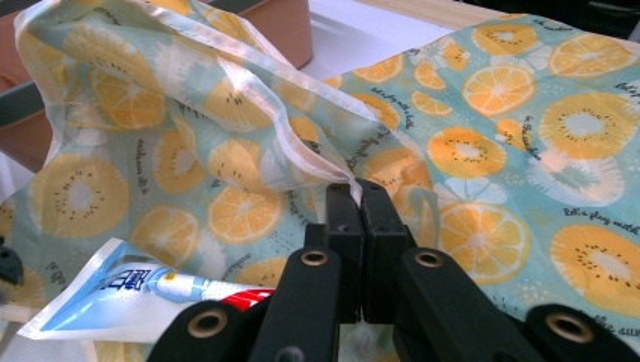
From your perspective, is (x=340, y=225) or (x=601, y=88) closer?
(x=340, y=225)

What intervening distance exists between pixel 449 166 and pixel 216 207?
0.152m

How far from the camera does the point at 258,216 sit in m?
0.202

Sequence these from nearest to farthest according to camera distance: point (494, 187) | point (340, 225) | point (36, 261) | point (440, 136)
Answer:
point (340, 225) → point (36, 261) → point (494, 187) → point (440, 136)

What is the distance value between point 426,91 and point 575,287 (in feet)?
0.536

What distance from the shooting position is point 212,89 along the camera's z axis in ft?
0.410

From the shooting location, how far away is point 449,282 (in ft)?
0.205

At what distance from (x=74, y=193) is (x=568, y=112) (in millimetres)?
302

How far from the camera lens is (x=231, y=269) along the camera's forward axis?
0.187 m

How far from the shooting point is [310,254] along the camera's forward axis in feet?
0.240

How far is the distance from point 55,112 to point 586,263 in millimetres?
275

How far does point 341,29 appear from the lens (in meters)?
0.357

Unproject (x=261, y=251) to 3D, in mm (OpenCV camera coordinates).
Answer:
(-33, 40, 190)

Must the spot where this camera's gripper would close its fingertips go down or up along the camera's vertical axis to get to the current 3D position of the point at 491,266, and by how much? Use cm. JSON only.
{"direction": "down", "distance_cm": 3.5}

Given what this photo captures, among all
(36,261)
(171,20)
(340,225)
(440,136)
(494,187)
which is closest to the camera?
(340,225)

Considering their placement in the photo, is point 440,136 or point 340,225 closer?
point 340,225

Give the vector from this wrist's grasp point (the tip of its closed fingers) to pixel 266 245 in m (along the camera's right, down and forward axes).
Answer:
(-0.040, 0.029, 0.080)

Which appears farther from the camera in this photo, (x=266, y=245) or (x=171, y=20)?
(x=266, y=245)

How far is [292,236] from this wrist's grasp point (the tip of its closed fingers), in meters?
0.088

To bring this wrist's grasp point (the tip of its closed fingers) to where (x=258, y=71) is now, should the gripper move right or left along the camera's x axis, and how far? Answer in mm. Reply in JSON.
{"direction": "left", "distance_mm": 31}

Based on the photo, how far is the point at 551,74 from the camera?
23.5cm

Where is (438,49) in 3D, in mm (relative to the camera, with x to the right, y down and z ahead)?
(102, -113, 277)

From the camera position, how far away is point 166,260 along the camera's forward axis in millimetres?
194

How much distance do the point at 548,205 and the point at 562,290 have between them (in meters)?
0.050

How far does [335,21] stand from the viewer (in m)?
0.368

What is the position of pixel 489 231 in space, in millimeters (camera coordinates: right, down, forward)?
(95, 28, 181)

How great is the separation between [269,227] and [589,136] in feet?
0.674
